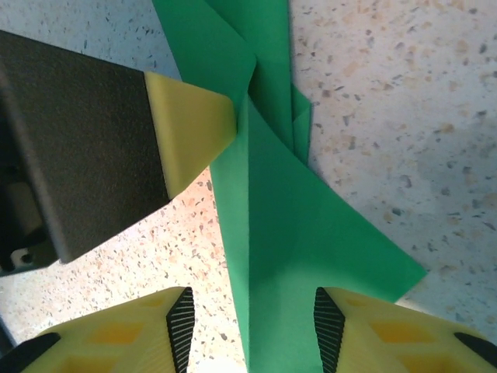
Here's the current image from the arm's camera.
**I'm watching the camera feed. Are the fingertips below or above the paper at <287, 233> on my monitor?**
below

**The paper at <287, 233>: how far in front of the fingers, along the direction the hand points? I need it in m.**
0.032 metres

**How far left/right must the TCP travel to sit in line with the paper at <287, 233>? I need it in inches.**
0.5 inches to the right

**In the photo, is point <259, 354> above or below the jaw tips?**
below

